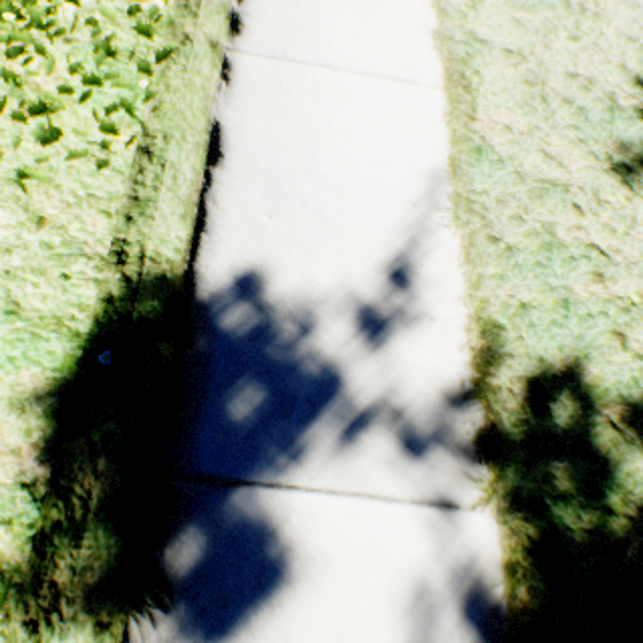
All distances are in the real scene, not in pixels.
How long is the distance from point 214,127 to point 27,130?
84 cm

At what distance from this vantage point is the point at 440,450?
2.39 metres

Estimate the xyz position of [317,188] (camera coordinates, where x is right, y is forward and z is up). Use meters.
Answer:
(-0.02, 2.91, 0.61)

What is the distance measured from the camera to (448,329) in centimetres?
267

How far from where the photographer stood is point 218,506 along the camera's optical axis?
2.12m

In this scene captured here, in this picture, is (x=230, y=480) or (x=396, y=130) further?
(x=396, y=130)

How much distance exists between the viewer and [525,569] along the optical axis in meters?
2.23

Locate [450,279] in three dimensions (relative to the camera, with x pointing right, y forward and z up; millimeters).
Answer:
(556, 2807, 190)

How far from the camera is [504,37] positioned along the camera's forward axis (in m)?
3.84

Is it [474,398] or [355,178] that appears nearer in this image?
[474,398]

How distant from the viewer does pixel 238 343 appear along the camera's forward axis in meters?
2.43

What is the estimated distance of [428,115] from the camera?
333 cm

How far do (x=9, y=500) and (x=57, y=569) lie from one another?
0.30 m

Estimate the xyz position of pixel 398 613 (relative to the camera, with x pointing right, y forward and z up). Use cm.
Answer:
(24, 208, -91)

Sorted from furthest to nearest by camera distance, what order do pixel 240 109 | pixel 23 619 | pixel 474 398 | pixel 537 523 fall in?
pixel 240 109
pixel 474 398
pixel 537 523
pixel 23 619

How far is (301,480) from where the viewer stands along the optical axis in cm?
222

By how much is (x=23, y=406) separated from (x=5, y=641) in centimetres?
73

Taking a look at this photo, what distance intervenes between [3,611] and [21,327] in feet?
3.15

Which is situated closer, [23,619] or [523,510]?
[23,619]

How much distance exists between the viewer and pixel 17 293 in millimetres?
2436

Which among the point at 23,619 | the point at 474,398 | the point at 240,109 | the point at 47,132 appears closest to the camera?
the point at 23,619

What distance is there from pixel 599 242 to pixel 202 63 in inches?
84.1

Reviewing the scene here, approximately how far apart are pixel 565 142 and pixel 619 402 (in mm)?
1513
